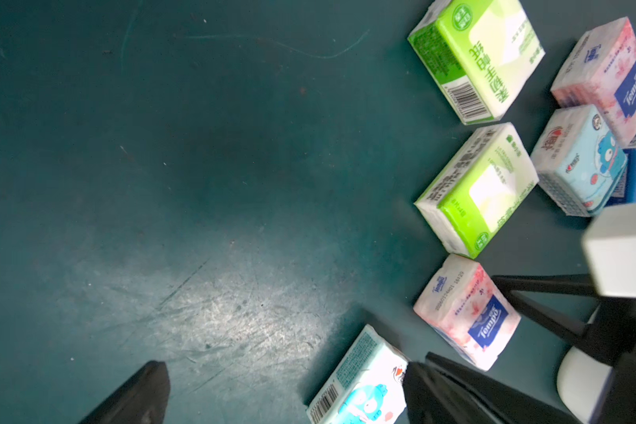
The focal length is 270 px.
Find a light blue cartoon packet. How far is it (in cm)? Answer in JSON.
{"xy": [355, 409], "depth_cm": 17.3}
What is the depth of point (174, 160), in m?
0.141
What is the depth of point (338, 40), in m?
0.155
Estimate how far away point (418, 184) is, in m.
0.188
